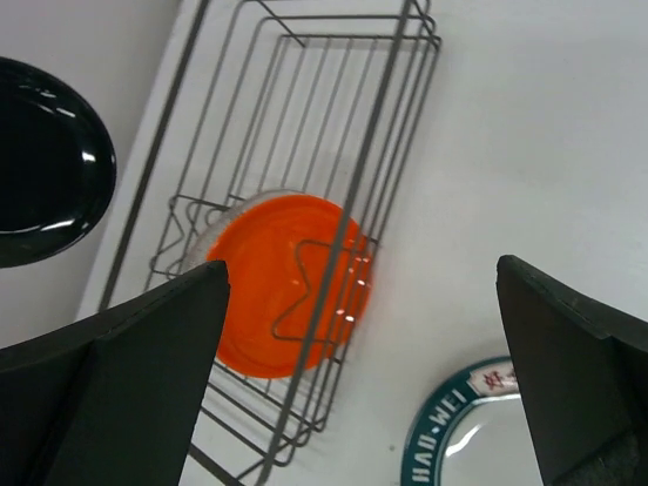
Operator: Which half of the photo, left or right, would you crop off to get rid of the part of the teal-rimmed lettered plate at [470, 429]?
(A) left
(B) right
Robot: B
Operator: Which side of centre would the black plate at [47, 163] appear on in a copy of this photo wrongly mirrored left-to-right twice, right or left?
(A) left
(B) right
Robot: A
